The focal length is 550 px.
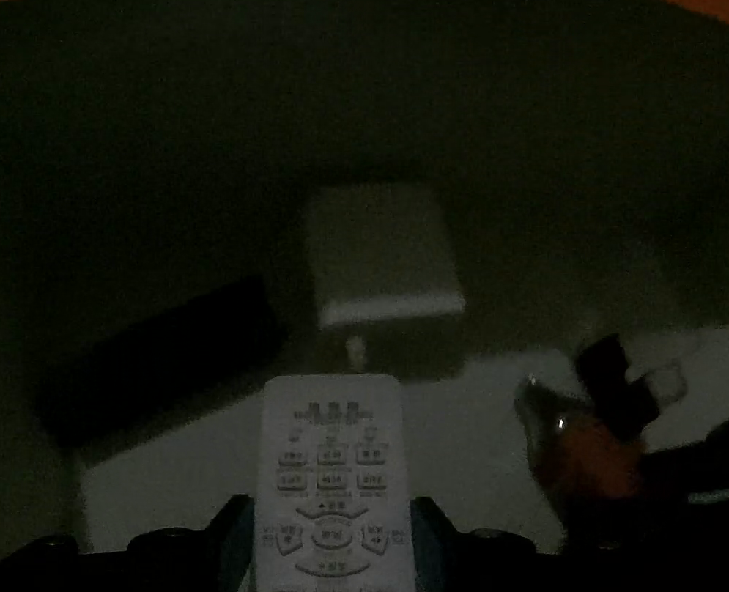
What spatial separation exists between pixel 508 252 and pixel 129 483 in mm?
186

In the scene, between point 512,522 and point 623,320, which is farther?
point 623,320

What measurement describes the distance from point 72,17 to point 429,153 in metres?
0.137

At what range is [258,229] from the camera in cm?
22.8

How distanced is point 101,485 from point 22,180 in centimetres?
11.9

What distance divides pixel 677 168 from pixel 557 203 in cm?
6.5

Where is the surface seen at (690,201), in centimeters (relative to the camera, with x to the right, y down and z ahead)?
(17.4, -5.7, 25.4)

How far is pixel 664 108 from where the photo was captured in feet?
0.628

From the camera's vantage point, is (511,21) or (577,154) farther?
(577,154)

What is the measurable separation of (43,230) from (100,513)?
0.382ft

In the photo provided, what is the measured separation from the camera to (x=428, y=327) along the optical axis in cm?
20.5

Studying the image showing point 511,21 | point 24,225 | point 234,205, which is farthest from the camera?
point 234,205

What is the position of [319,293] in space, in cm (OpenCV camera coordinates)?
(-1.6, -0.1, 19.4)

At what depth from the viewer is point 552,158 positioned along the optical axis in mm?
219

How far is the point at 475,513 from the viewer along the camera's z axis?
0.639 ft

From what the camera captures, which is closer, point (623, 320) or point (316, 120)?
point (316, 120)

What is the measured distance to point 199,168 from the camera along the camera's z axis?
0.636 feet

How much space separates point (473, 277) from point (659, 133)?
10.8cm

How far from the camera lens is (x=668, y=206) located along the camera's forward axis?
257 mm

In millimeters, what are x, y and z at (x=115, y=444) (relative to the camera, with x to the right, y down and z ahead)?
(-94, 54, 186)

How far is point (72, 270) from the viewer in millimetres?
209

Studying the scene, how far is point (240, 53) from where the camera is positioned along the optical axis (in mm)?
150

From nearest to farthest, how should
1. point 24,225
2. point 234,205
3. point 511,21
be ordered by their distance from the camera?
point 511,21 → point 24,225 → point 234,205
